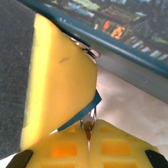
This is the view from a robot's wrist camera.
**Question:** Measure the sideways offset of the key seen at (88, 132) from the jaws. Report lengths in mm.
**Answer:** Left by 1 millimeter.

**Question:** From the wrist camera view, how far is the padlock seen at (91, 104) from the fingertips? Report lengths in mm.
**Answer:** 25 millimeters.

